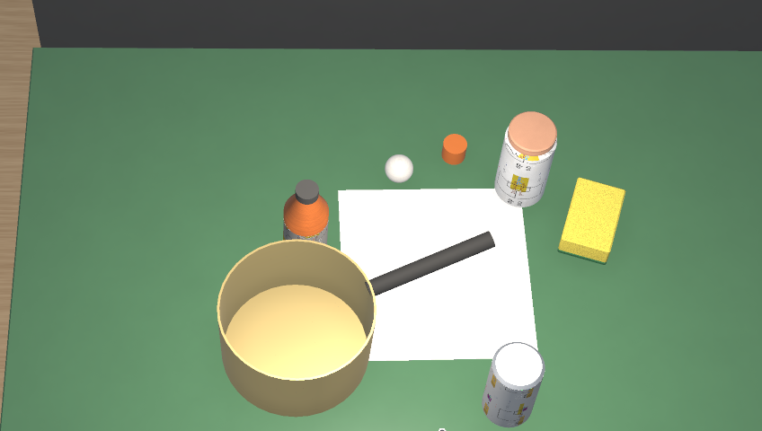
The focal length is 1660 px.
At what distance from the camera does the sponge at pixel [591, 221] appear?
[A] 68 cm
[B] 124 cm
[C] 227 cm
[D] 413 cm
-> [C] 227 cm
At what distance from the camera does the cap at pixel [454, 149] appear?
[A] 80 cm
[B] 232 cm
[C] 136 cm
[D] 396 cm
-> [B] 232 cm
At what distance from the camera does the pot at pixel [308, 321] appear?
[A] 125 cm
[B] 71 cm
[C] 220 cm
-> [C] 220 cm
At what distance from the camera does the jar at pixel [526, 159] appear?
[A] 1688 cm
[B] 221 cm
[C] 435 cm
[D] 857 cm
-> [B] 221 cm
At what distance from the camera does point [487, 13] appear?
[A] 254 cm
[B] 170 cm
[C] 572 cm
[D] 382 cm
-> [A] 254 cm
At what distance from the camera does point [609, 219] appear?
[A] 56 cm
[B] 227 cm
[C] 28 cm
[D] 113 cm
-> [B] 227 cm
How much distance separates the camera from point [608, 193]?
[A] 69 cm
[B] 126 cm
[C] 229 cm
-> [C] 229 cm
